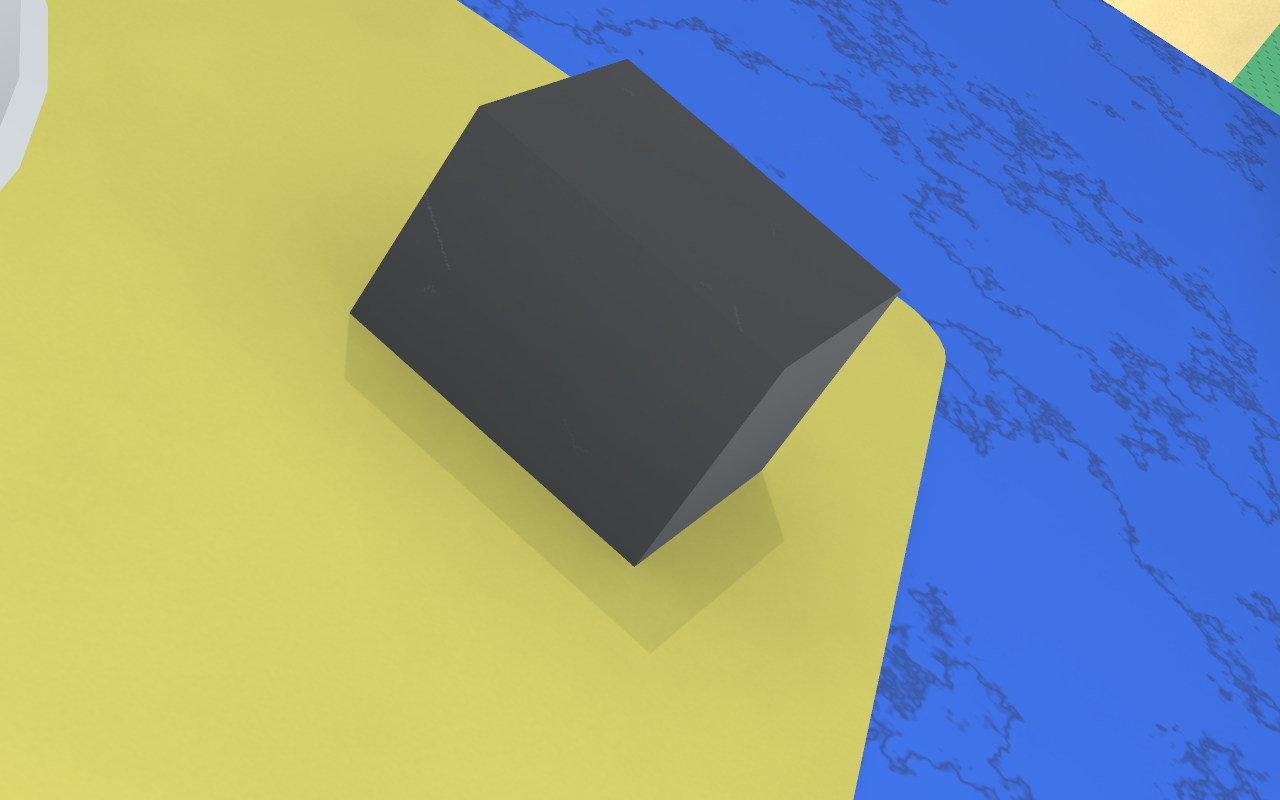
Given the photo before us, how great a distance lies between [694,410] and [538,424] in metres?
0.02

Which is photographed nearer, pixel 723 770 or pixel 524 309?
pixel 723 770

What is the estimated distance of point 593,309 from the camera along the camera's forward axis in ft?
1.05

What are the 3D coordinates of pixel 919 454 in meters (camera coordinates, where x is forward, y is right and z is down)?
(0.404, 0.048, 0.009)

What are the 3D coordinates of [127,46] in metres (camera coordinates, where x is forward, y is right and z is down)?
(0.361, -0.079, -0.054)

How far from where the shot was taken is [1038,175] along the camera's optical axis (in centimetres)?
54.7

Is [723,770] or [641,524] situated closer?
[723,770]

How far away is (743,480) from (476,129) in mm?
73

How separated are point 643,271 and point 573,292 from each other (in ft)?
0.04

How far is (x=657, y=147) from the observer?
1.121 ft

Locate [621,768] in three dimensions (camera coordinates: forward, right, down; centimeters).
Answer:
(29.3, -0.2, 4.6)

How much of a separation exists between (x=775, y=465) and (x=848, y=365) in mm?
47

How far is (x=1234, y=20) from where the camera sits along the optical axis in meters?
0.83

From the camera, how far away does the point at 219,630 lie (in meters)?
0.27

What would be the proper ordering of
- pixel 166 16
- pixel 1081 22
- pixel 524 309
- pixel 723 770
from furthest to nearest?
1. pixel 1081 22
2. pixel 166 16
3. pixel 524 309
4. pixel 723 770

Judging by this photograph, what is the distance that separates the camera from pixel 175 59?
1.201 ft

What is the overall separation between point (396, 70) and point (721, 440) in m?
0.12

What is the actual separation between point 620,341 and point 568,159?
0.086 feet

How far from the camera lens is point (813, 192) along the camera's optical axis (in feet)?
1.53

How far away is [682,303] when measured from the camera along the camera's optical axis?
0.32 meters

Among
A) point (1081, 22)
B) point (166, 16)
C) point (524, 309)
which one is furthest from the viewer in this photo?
point (1081, 22)

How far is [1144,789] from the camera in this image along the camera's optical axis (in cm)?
36.1
